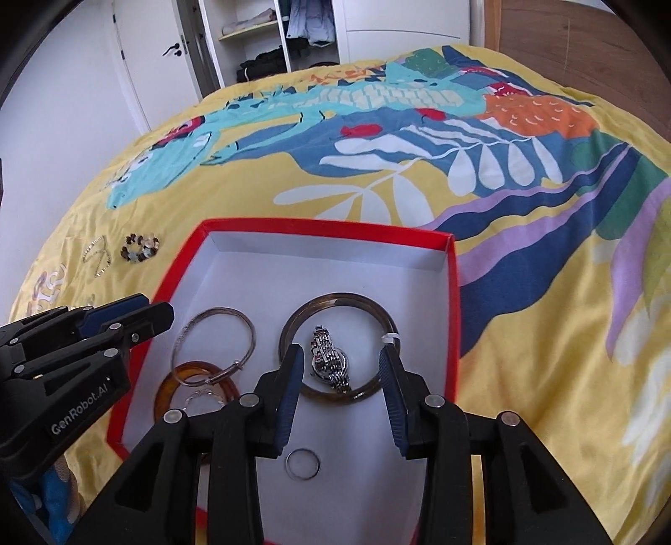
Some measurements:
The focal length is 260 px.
### For the red box at (x=327, y=226) and the silver watch at (x=331, y=369), whose distance to the camera is larger?
A) the red box
B) the silver watch
A

### For the surface at (x=290, y=132) and the surface at (x=283, y=353), whose distance to the camera is larger?
A) the surface at (x=283, y=353)
B) the surface at (x=290, y=132)
B

### For the surface at (x=472, y=336) and the surface at (x=452, y=138), whose distance to the camera is larger?
A) the surface at (x=452, y=138)
B) the surface at (x=472, y=336)
A

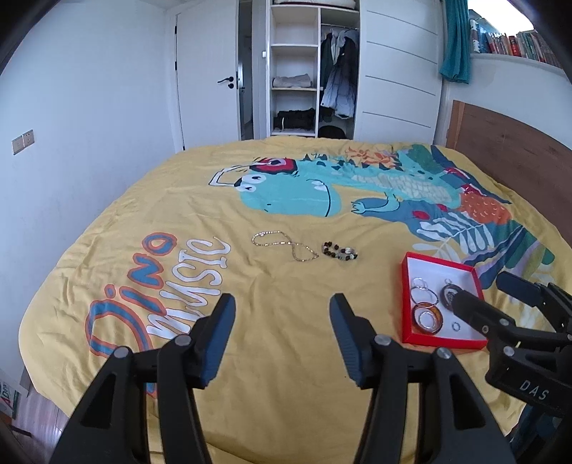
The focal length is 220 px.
### For the yellow bedspread at (x=286, y=286) and the surface at (x=178, y=119), whose distance to the camera is larger?
A) the yellow bedspread at (x=286, y=286)
B) the surface at (x=178, y=119)
B

### For the surface at (x=298, y=64) and the red-rimmed tray at (x=406, y=296), whose distance to the camera is larger?
A) the surface at (x=298, y=64)
B) the red-rimmed tray at (x=406, y=296)
A

### For the surface at (x=413, y=74) and the surface at (x=390, y=181), whose distance to the camera is larger?
A) the surface at (x=390, y=181)
B) the surface at (x=413, y=74)
B

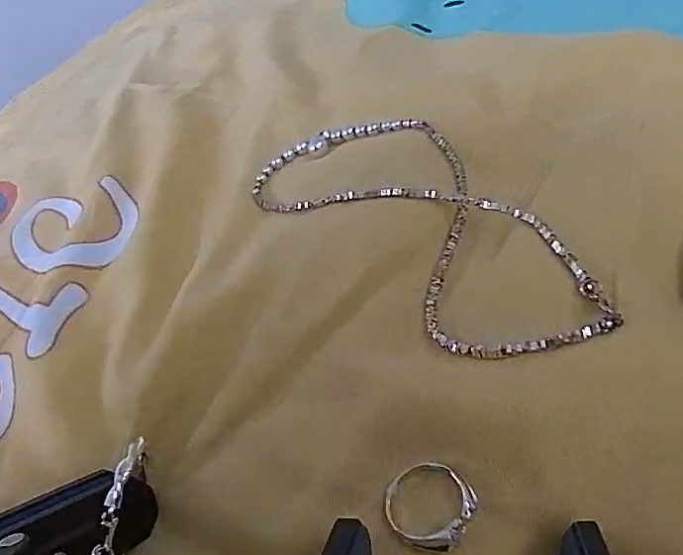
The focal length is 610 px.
### For the surface at (x=217, y=82) and the surface at (x=568, y=162), whose distance to the camera is larger?
A) the surface at (x=217, y=82)
B) the surface at (x=568, y=162)
A

### For the surface at (x=222, y=210) and the surface at (x=516, y=424), whose distance to the camera is larger?
A) the surface at (x=222, y=210)
B) the surface at (x=516, y=424)
A

### For the surface at (x=35, y=125) and the surface at (x=327, y=509), whose distance to the camera is larger?
A) the surface at (x=35, y=125)
B) the surface at (x=327, y=509)
A

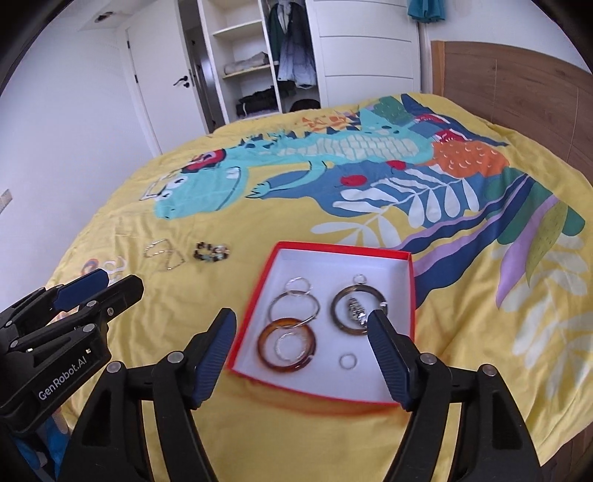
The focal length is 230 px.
### For the surface at (x=468, y=365) and the red box at (x=340, y=249), whose distance to the camera is larger?
A) the surface at (x=468, y=365)
B) the red box at (x=340, y=249)
B

### For the silver charm at (x=357, y=309) and the surface at (x=287, y=271), whose distance to the camera is larger?
A) the surface at (x=287, y=271)
B) the silver charm at (x=357, y=309)
A

### For the surface at (x=166, y=274) and the surface at (x=255, y=125), whose distance to the camera is larger?
A) the surface at (x=166, y=274)
B) the surface at (x=255, y=125)
B

